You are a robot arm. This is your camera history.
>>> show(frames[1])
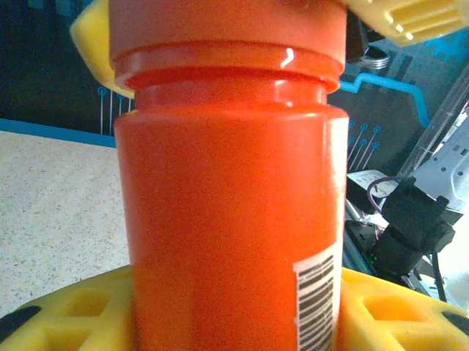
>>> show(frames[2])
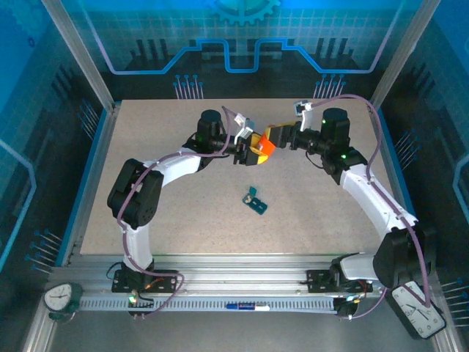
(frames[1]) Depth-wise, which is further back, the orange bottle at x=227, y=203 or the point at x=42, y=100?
The point at x=42, y=100.
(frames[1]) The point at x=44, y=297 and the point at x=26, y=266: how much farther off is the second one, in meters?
0.254 m.
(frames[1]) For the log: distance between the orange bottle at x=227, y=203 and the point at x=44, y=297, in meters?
0.051 m.
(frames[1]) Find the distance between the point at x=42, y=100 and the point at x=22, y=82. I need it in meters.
0.044 m.
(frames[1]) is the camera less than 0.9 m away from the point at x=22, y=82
Yes.
